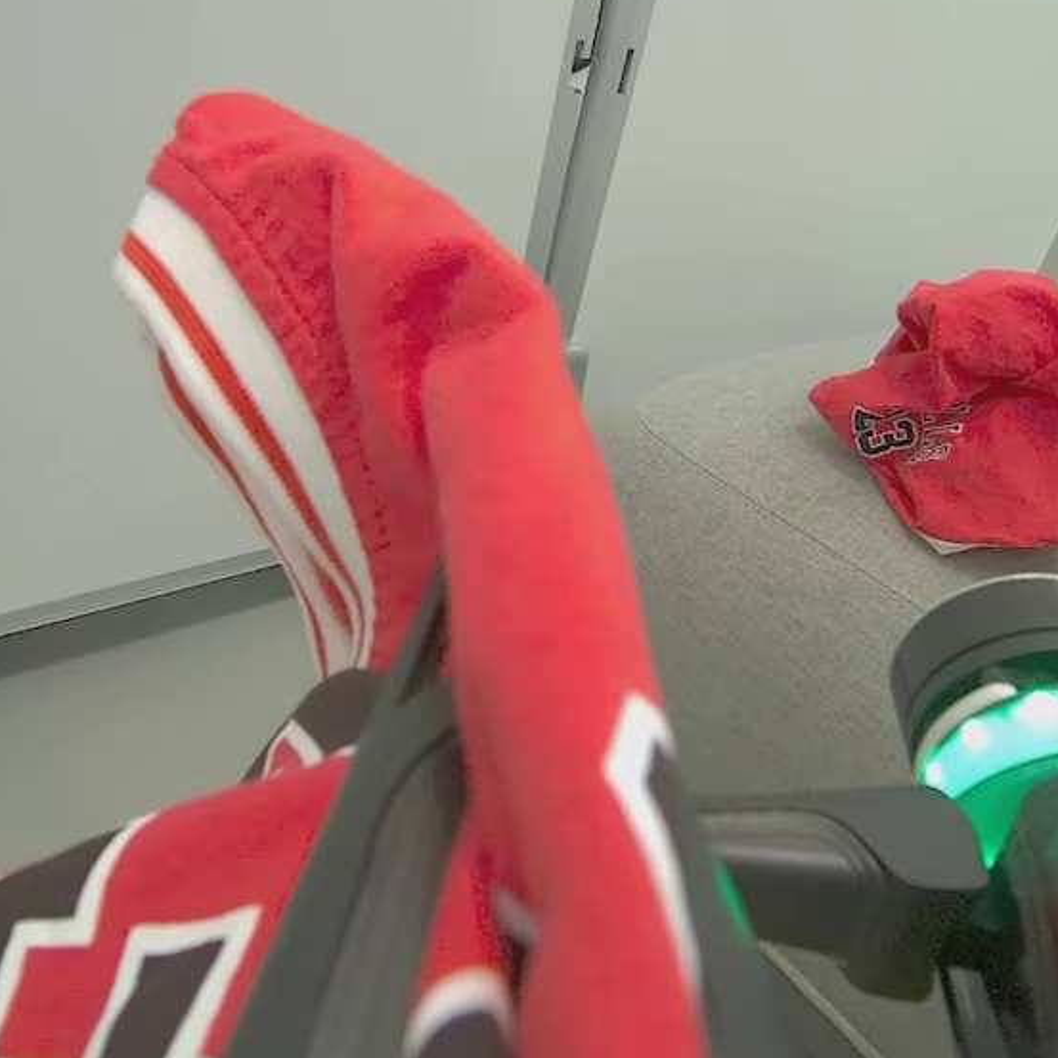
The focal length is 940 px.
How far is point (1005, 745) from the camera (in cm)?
13.5
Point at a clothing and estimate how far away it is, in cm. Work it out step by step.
Pixel: (980, 412)
Opposite edges: (968, 276), (975, 544)
Size in the image = sqrt((975 - 968)**2 + (544 - 276)**2) = 268 px
True size ~ 12.9 cm
Depth = focal length * true size / size in the image = 940 * 12.9 / 268 = 45.2 cm
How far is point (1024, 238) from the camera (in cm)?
131.1
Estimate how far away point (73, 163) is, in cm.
54.5
